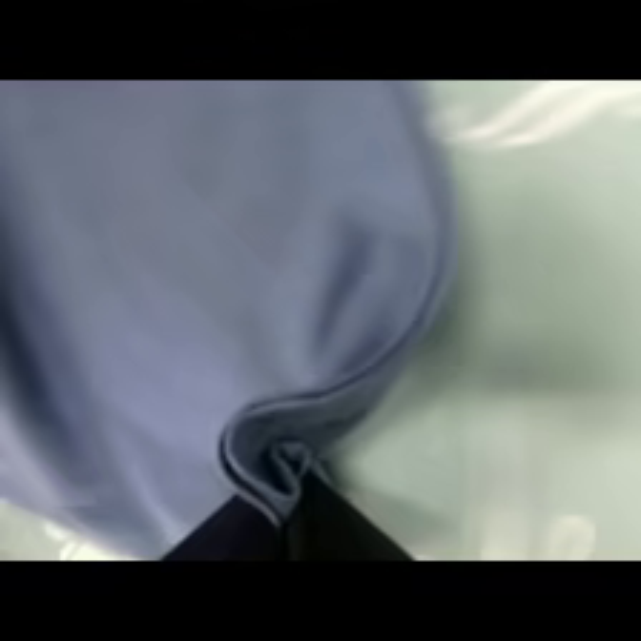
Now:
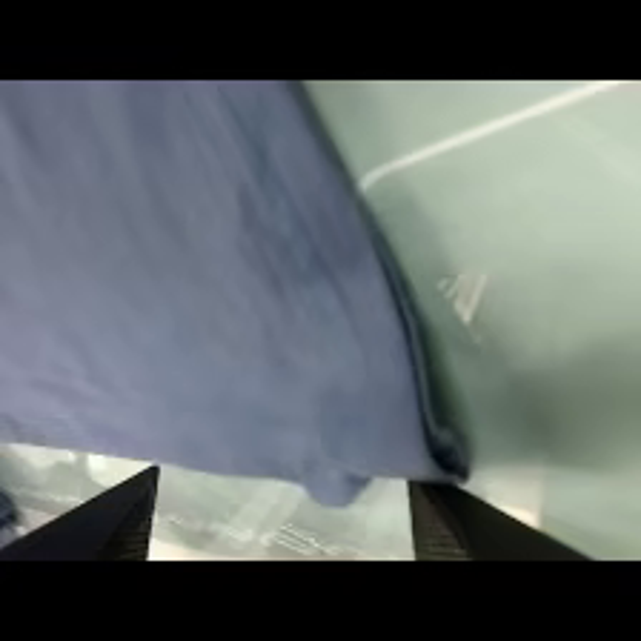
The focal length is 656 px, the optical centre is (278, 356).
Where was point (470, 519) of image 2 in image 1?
on the gripper
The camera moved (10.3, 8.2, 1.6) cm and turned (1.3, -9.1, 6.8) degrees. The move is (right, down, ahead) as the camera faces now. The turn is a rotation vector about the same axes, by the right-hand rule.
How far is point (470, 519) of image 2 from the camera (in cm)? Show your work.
In image 1: it moves with the camera, so can't triangulate
Depth by eye ≈ 15.4 cm
